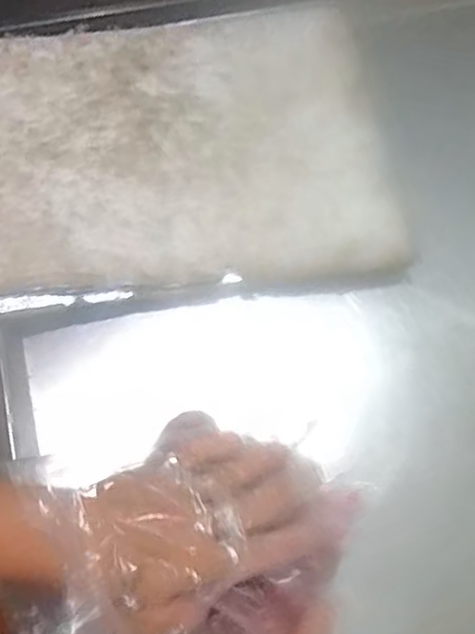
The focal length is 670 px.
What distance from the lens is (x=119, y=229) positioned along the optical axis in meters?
0.489

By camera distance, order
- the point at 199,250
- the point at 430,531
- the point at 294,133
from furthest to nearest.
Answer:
the point at 294,133, the point at 199,250, the point at 430,531

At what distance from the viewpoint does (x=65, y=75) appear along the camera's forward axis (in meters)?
0.566

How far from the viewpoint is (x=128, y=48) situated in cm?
59.5

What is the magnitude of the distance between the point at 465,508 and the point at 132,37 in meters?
0.451

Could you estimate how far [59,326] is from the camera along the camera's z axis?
1.553 feet

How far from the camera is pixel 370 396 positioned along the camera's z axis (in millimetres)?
484

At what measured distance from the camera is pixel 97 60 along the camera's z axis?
58.0cm

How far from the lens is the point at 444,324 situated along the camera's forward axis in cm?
51.0

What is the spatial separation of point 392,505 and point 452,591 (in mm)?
62

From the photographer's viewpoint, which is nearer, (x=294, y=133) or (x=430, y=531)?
(x=430, y=531)

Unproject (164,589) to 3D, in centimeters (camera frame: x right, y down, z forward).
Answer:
(-3.6, 13.8, 32.2)

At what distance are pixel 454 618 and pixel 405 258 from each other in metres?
0.248

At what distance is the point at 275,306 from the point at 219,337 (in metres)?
0.045

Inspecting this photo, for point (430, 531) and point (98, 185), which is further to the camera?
point (98, 185)

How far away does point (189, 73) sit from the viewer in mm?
585

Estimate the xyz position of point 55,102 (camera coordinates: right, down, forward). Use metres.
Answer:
(-0.147, -0.167, 0.551)

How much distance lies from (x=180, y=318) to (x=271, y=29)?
0.844 ft

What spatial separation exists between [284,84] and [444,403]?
0.890 ft

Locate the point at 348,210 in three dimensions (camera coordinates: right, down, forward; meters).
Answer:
(0.075, -0.071, 0.525)

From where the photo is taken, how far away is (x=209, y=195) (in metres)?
0.518

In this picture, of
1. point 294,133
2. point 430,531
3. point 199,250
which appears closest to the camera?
point 430,531
